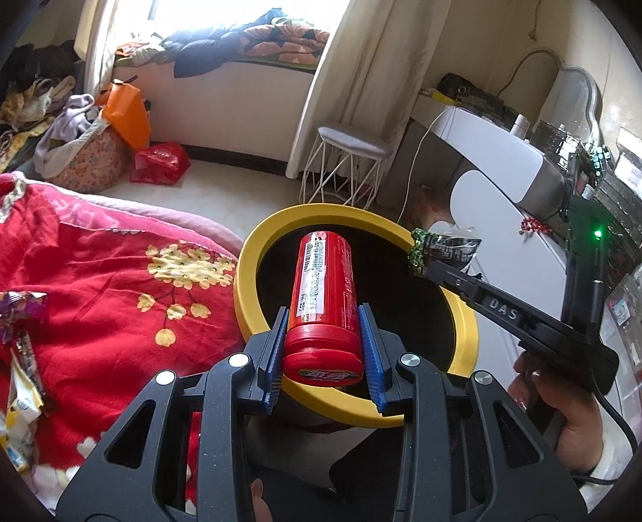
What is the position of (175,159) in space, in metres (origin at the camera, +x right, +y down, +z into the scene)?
(-0.812, -0.538, 1.133)

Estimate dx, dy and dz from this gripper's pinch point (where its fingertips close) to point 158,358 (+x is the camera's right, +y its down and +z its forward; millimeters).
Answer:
(-118, 40, 10)

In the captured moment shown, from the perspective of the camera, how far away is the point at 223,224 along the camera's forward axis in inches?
40.33

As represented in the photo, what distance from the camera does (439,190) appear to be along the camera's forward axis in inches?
47.83

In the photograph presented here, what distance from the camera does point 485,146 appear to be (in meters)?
0.534

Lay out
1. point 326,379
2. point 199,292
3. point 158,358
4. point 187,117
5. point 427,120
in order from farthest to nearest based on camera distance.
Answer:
1. point 187,117
2. point 427,120
3. point 199,292
4. point 158,358
5. point 326,379

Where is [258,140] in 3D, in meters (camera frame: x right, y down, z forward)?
(-0.365, -0.667, 1.296)

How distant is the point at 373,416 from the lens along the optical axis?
13.9 cm

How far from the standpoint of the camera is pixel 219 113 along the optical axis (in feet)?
3.798

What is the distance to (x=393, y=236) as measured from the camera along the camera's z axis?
0.336 meters

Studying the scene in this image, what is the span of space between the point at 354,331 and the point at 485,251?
22.00 inches

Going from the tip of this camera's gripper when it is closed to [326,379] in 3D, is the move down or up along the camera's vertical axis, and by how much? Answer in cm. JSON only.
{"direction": "down", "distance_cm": 1.8}

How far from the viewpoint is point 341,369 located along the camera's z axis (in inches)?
3.51

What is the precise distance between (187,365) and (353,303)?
0.133 metres

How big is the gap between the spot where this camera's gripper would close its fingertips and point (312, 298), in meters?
0.023

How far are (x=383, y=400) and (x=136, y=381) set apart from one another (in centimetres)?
16.4

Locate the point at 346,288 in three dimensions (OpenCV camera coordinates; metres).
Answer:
(0.012, 0.017, 0.122)

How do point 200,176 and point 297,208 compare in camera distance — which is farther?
point 200,176

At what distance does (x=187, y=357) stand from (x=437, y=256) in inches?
8.86

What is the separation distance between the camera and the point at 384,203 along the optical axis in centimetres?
144.5

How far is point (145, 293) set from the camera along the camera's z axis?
0.178 meters

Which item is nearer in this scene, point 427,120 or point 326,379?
point 326,379

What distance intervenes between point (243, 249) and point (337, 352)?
0.154m

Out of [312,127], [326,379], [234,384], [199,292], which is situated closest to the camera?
[234,384]

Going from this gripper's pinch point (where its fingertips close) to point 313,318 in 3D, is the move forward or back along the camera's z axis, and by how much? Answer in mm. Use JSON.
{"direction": "back", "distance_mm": 27}

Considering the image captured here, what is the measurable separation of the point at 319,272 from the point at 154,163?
1387mm

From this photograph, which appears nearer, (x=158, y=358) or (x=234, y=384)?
(x=234, y=384)
